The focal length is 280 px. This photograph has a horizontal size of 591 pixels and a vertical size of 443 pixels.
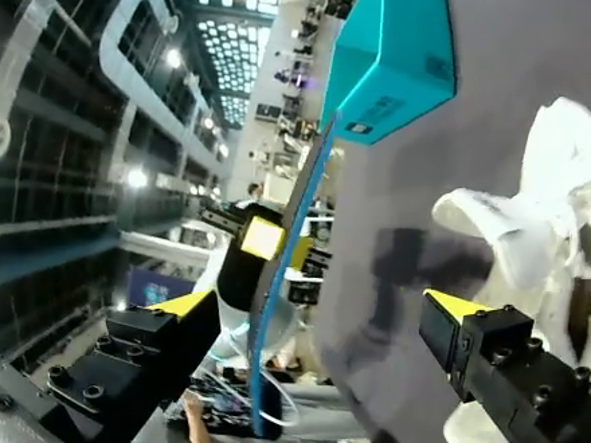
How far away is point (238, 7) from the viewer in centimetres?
561.3

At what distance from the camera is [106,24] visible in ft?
11.333

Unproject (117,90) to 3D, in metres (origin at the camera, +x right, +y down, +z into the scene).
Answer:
(-4.055, -2.742, 4.887)

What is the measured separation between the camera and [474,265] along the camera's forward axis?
296mm

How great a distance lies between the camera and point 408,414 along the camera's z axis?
0.343 metres

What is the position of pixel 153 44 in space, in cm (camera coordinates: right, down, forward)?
(-358.3, -412.3, 525.2)

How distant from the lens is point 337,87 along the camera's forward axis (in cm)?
69.1

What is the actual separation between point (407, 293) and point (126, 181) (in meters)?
7.380

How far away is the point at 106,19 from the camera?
337.8 centimetres

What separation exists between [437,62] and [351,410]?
2.367 ft

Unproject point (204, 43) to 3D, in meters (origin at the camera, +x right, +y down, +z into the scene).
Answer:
(-2.680, -4.875, 6.503)

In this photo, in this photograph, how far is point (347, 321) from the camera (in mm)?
683

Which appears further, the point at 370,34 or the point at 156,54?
the point at 156,54

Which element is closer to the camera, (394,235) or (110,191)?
(394,235)

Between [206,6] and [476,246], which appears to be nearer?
[476,246]

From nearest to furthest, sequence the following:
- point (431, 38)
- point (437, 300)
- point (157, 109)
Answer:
point (437, 300) < point (431, 38) < point (157, 109)

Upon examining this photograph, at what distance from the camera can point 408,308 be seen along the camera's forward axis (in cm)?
42.6

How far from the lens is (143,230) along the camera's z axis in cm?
687.7

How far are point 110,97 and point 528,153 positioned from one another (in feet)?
22.210

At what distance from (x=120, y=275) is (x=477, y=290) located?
26.669ft

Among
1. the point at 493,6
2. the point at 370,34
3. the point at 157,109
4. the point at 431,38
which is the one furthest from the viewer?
the point at 157,109

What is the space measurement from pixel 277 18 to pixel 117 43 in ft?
12.600

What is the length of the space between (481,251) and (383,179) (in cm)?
34.6
